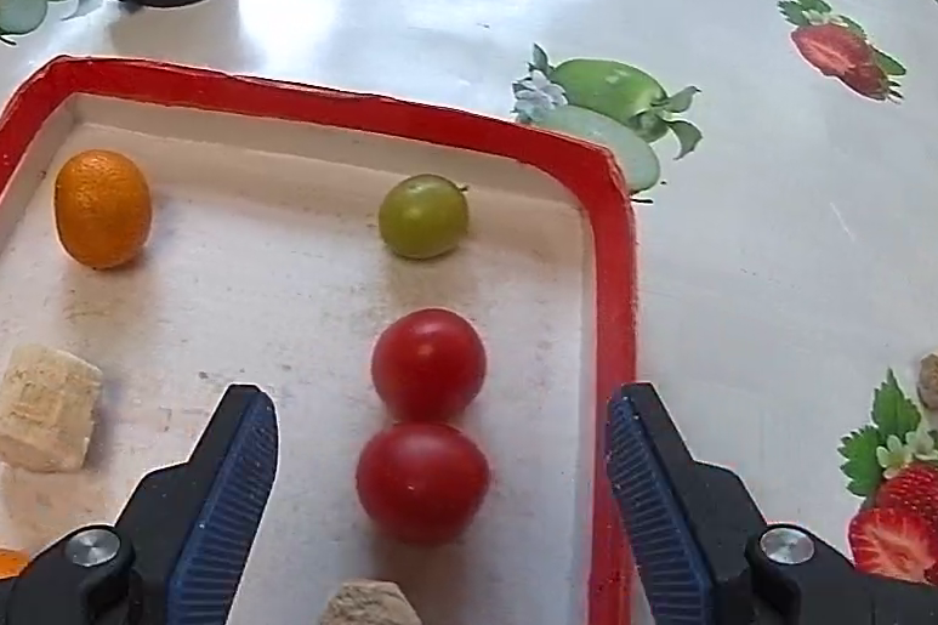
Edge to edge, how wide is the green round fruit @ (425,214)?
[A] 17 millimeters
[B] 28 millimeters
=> B
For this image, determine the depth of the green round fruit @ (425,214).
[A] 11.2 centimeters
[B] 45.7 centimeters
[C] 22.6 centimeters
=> C
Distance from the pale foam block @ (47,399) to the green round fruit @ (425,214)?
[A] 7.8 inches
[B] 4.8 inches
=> B
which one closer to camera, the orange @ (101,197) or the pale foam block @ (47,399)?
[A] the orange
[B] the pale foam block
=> B
